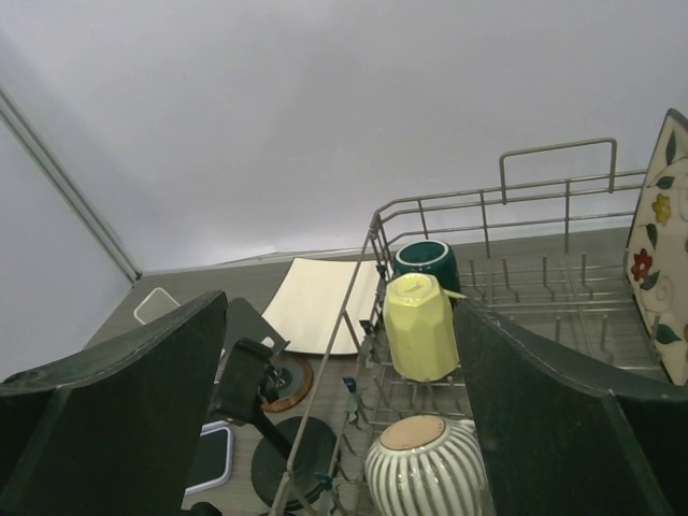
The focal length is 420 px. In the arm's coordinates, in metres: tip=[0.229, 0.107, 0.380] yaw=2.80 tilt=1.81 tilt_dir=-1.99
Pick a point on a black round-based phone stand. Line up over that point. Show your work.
Black round-based phone stand: pixel (314, 456)
Where the gripper would land: below the image
Gap right in the image: about -0.145 m
Gap up in the image: about 0.151 m
Image right, in the arm's axes = (cos(yaw), sin(yaw)) = (cos(2.80), sin(2.80)) = (-0.942, 0.335)
Image up, in the arm's axes = (-sin(yaw), cos(yaw)) = (-0.335, -0.942)
Move = gap right * image right + gap up * image up = -0.145 * (-0.942, 0.335) + 0.151 * (-0.335, -0.942) = (0.086, -0.191) m
Goal = tip + move = (0.229, 0.107) + (0.086, -0.191) = (0.315, -0.084) m
Distance to move = sqrt(0.086^2 + (-0.191)^2) = 0.209 m
Lined up to begin with (within 0.02 m)? 0.209 >= 0.02, so no
